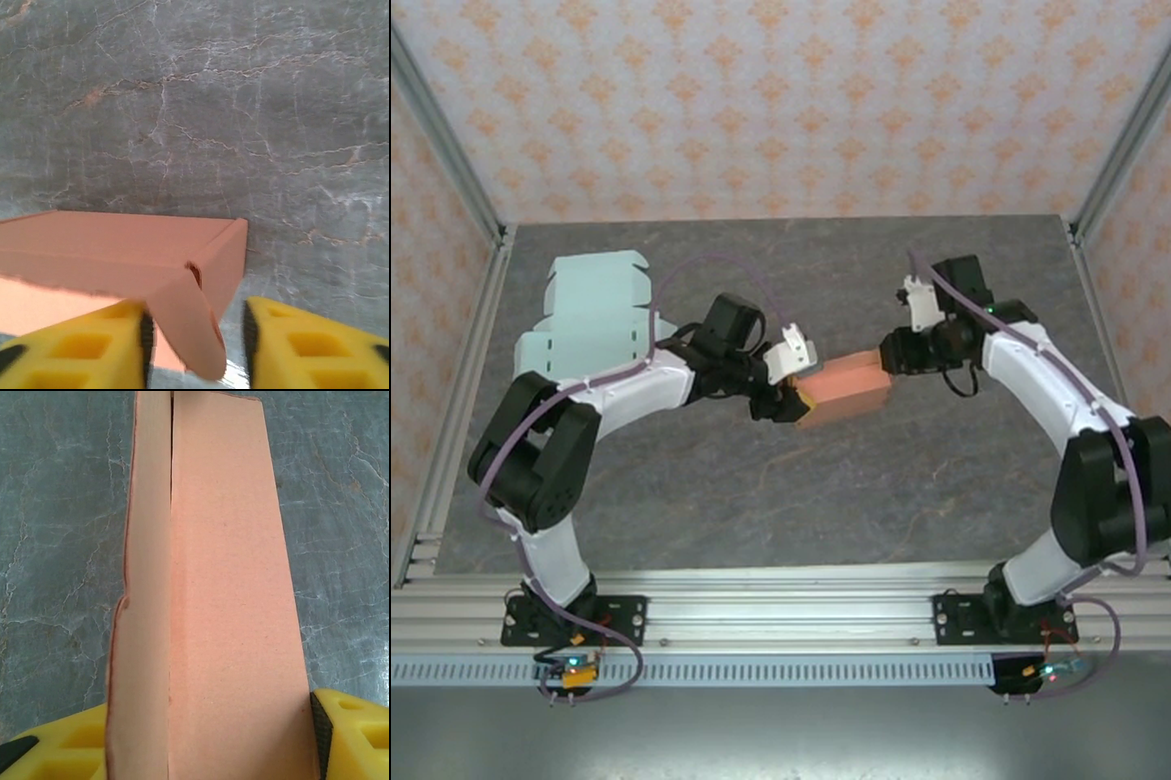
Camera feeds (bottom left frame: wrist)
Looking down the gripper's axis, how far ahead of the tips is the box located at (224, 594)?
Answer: 1.4 centimetres
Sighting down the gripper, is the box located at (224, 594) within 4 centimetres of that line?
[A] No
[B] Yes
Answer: B
